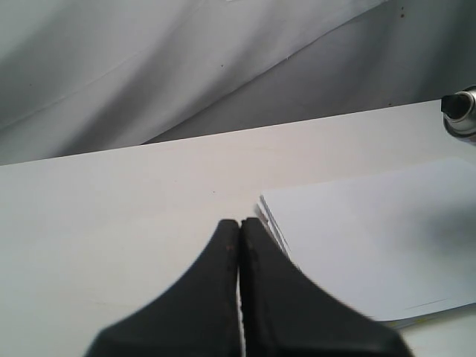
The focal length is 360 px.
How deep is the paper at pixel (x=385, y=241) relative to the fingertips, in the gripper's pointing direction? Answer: 25.0 centimeters
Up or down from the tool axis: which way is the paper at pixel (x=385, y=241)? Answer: Down
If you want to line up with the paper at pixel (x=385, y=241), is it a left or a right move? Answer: Right
